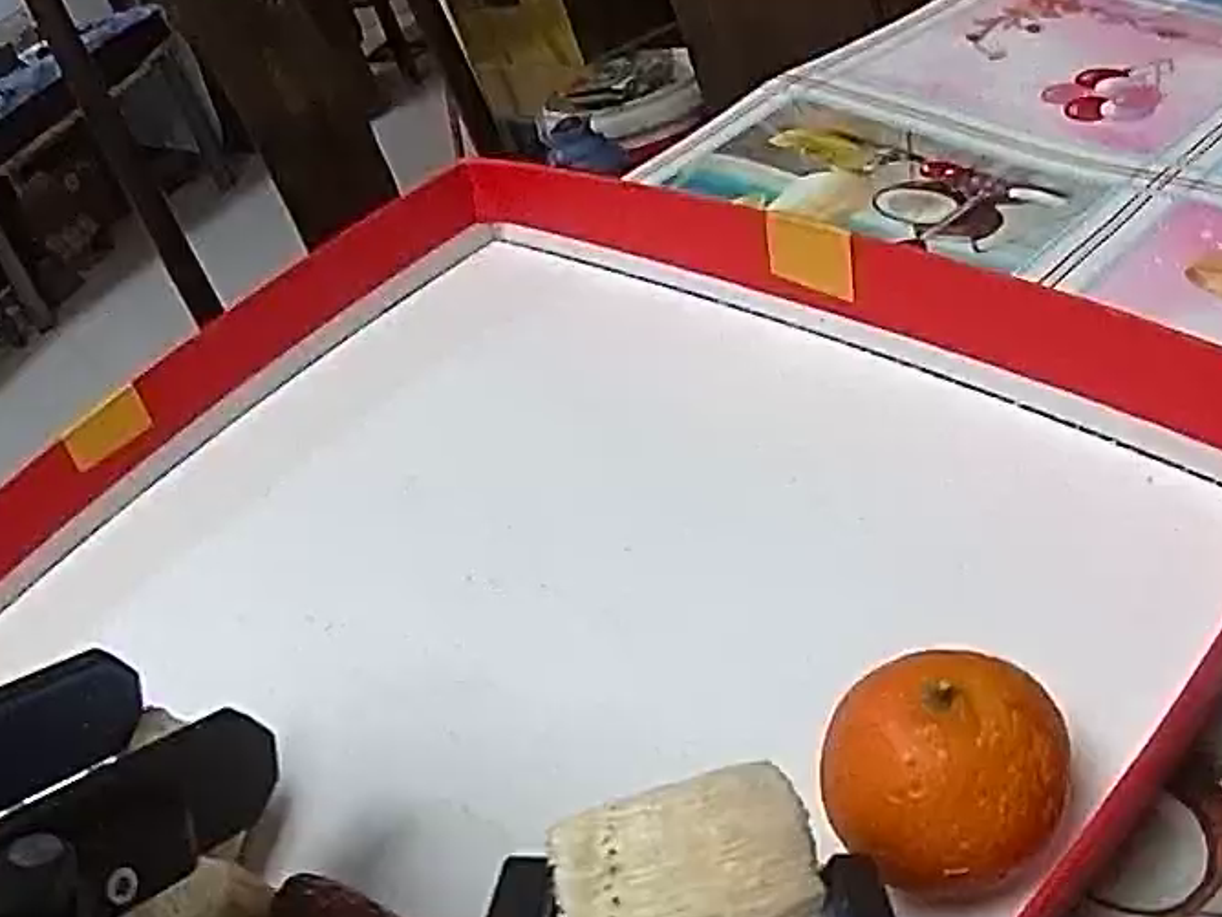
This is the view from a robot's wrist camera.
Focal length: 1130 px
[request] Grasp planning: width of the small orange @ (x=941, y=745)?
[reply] ~3.2 centimetres
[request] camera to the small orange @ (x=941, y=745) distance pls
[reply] ~13.4 centimetres
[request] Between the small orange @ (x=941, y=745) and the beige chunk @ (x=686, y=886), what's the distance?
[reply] ~4.1 centimetres
